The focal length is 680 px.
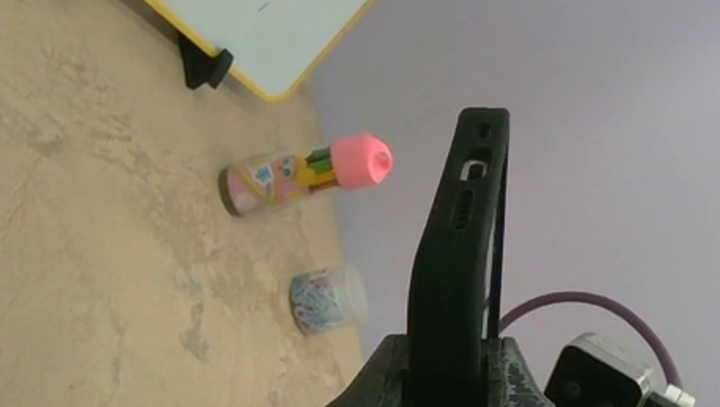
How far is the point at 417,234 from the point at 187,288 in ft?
1.306

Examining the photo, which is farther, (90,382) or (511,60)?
(511,60)

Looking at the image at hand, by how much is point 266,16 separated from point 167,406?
1.005 feet

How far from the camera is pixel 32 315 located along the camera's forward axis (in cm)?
34.3

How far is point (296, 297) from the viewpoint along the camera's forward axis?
634 mm

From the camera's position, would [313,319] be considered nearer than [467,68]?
Yes

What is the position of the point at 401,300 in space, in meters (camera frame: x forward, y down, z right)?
(0.819, 0.118, 0.053)

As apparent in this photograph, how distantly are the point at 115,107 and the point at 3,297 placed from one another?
0.522ft

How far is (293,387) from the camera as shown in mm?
591

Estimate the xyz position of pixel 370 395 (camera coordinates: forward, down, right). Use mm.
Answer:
(105, 30, 2)

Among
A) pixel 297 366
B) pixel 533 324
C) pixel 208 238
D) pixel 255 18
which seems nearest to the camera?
pixel 208 238

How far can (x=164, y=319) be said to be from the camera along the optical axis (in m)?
0.442

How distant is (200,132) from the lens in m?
0.556

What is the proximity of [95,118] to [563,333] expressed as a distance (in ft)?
1.770

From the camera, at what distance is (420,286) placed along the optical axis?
0.362ft

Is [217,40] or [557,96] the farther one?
[557,96]

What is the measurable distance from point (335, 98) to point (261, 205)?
372mm

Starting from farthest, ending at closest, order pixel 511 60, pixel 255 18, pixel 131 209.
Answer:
pixel 511 60
pixel 255 18
pixel 131 209

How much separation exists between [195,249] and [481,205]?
405 millimetres

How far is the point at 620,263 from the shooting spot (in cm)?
74.7

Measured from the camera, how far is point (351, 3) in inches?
24.65

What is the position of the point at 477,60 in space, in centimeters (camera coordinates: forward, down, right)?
(85.2, -18.1, 15.0)

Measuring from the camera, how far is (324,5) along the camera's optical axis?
1.976 feet
